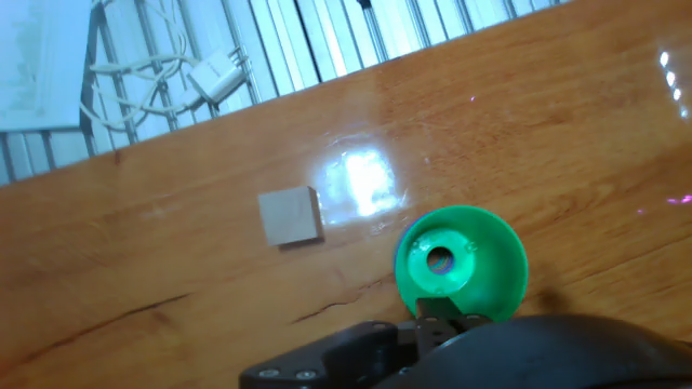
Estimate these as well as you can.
Question: The small wooden cube — how wide is it in reality? Use centimeters. Digits only.
Answer: 5.1

Question: Tell me how far into the scene the small wooden cube sits, measured from the camera. Use centimeters. Digits only.
Answer: 44.2

